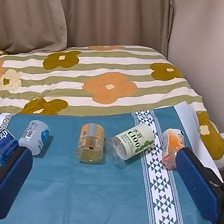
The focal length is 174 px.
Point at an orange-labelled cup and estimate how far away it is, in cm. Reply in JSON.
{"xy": [91, 143], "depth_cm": 36.9}
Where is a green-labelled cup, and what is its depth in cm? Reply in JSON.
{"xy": [131, 140], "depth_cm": 37.1}
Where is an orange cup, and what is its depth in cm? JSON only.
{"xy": [172, 146], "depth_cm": 35.6}
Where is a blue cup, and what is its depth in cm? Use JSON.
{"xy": [0, 147], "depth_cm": 35.5}
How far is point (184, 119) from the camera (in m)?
0.479
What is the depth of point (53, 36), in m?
1.343
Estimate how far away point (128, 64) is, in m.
1.131
